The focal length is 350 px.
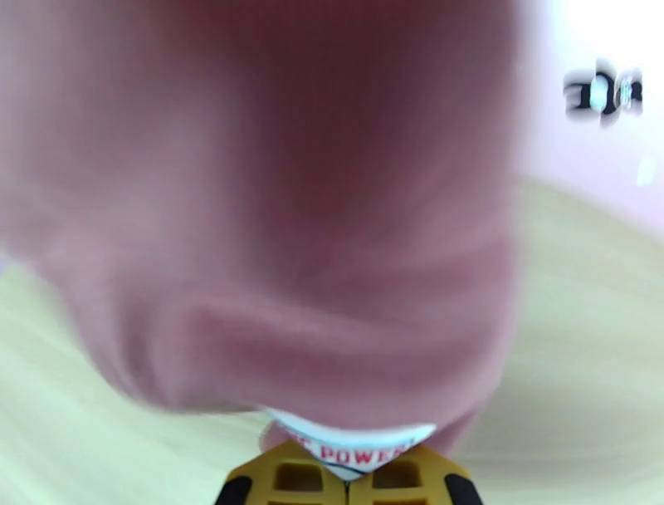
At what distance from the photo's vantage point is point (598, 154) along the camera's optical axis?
0.407 meters

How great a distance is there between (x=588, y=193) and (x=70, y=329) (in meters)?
0.752

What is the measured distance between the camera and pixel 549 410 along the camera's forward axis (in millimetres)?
285

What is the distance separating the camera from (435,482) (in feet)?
0.190

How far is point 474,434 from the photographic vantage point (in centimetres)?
27.1

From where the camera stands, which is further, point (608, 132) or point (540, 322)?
point (608, 132)

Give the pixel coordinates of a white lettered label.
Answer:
(353,448)

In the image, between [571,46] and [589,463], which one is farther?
[571,46]

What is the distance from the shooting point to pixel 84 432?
22.1 centimetres

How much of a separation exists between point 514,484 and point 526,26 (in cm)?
50.9

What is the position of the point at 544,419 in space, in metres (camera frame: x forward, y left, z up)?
(0.280, -0.204, -0.159)

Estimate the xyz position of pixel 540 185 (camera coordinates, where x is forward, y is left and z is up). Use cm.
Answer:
(47.4, -31.2, 12.0)

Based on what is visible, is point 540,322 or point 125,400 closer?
point 125,400

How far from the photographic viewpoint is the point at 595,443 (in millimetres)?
262

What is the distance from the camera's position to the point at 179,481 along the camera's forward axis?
22.0 cm

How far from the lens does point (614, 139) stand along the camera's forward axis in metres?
0.375

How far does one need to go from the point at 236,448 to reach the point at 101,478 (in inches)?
5.67

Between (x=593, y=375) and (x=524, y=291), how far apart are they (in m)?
0.142
